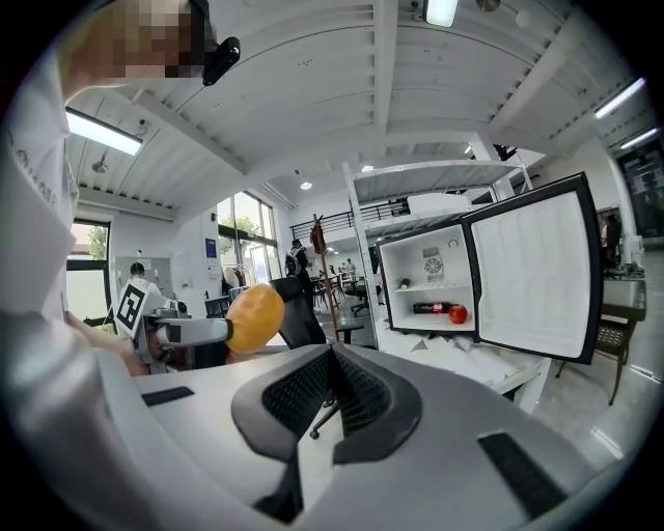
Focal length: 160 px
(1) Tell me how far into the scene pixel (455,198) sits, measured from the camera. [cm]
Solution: 319.8 cm
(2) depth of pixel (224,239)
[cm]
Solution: 385.9 cm
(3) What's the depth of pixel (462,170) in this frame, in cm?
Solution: 107.6 cm
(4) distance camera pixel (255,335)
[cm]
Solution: 16.3 cm
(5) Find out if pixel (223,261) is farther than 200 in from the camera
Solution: No
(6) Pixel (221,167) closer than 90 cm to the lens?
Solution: No
